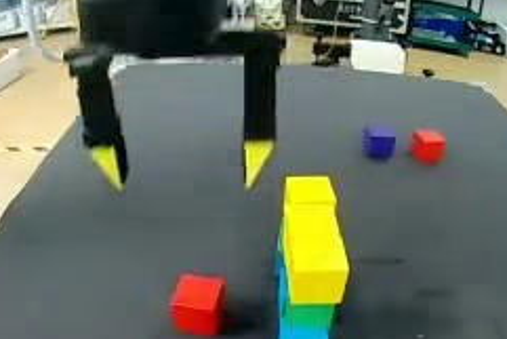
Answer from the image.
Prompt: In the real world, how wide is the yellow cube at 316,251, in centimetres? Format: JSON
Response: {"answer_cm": 3.4}

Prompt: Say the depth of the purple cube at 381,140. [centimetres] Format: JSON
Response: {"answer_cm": 50.6}

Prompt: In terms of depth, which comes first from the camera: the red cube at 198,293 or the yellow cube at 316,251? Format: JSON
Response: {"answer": "yellow cube"}

